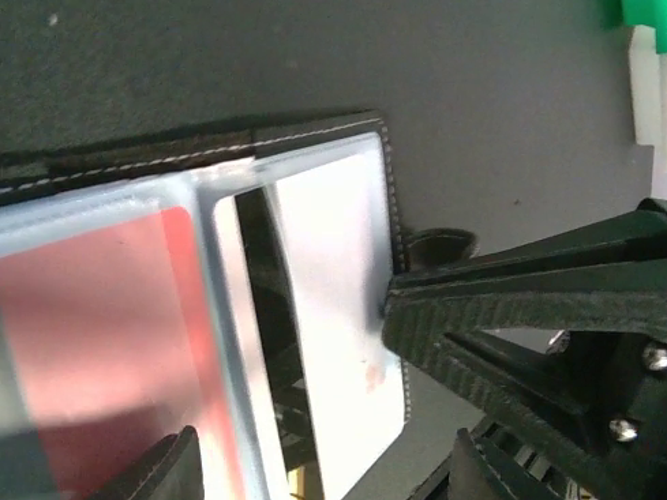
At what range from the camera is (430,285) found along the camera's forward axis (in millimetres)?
142

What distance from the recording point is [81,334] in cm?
8.0

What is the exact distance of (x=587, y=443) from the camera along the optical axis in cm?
13.2

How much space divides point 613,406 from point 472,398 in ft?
0.110

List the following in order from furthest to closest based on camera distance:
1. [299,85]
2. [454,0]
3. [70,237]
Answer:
[454,0]
[299,85]
[70,237]

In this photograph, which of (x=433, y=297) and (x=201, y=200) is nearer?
(x=201, y=200)

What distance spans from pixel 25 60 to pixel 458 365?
0.115m

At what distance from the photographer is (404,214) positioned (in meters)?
0.172

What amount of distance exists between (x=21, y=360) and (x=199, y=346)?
0.031 meters

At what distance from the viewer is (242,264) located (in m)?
0.105

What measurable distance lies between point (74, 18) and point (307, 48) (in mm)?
58

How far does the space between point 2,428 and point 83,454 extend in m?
0.014

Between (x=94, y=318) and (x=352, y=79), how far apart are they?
96mm

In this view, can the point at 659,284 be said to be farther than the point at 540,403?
No

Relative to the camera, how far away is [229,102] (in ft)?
0.372

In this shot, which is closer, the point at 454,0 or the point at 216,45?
the point at 216,45

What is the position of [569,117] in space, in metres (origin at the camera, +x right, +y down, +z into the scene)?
(0.133, -0.074, 0.308)

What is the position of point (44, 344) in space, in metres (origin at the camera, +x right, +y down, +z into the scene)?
(-0.042, 0.014, 0.075)

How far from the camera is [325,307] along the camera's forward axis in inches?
5.01

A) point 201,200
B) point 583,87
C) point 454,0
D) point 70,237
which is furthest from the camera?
point 583,87

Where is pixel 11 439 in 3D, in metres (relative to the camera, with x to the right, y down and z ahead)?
(-0.045, 0.026, 0.072)

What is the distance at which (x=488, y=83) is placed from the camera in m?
0.217

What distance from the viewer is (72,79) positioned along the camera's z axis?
0.087 meters
